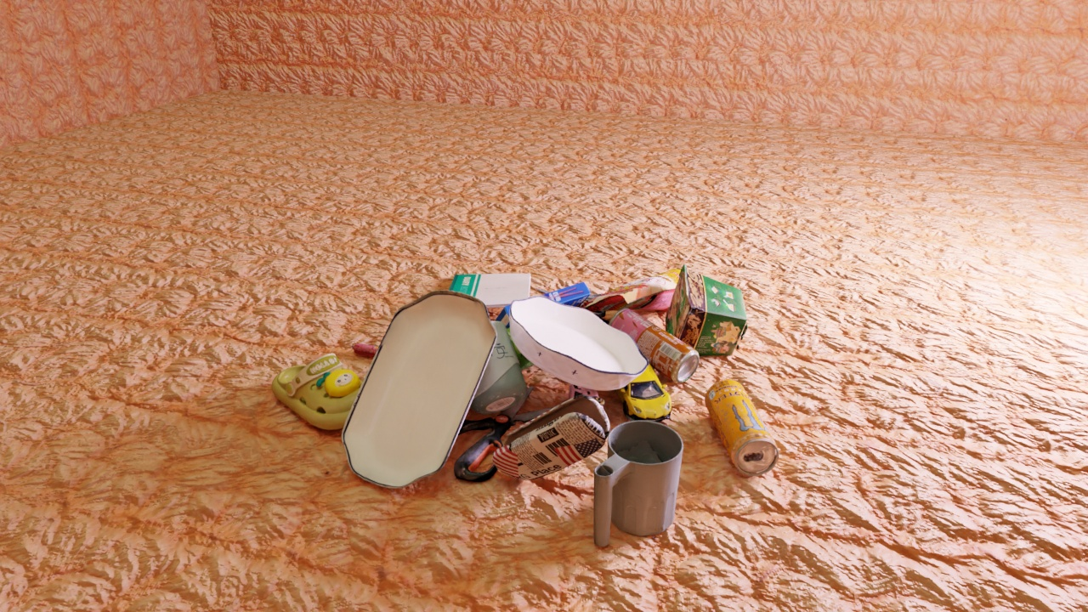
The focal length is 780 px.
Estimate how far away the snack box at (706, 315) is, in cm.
125.4
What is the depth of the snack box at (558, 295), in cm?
127.8
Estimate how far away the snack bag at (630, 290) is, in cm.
132.3
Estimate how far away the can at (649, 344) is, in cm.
120.0
